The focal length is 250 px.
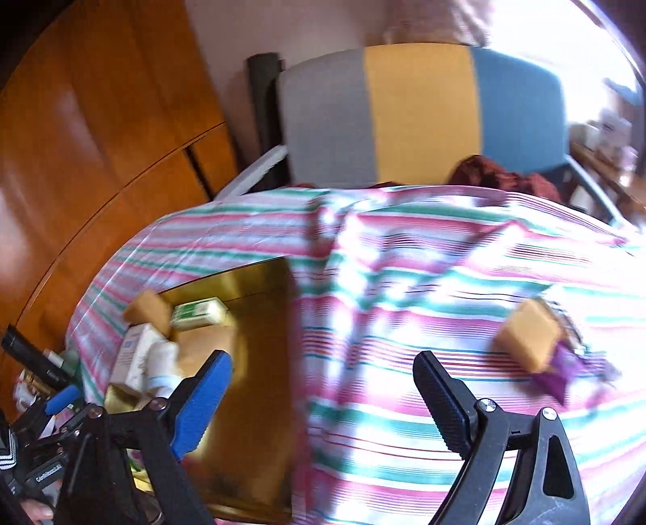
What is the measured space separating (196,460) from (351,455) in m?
0.17

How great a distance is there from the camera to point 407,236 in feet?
1.12

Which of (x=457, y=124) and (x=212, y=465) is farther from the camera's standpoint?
(x=457, y=124)

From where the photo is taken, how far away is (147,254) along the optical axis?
0.56 metres

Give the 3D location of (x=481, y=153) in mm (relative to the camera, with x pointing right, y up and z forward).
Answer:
(543, 438, 628)

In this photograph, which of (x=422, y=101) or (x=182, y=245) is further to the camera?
(x=422, y=101)

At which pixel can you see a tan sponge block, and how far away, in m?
(527, 341), 0.172 m

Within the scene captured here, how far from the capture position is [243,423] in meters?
0.22

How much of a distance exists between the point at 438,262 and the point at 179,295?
369 mm

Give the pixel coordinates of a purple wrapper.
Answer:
[558, 373]

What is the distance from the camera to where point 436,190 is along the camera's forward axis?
0.41 meters

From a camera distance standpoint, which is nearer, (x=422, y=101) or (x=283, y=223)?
(x=283, y=223)

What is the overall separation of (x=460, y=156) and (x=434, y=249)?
24.25 inches

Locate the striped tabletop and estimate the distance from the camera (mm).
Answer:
(403, 282), 288 mm

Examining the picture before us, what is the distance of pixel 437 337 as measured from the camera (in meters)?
0.23

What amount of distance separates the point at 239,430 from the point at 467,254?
339mm

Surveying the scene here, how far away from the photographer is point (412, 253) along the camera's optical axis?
319mm

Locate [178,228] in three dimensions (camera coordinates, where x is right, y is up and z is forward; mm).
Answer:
(-394, 149, 591)

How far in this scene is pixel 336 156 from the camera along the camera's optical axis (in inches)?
34.20

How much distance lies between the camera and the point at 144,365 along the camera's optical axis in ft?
0.84
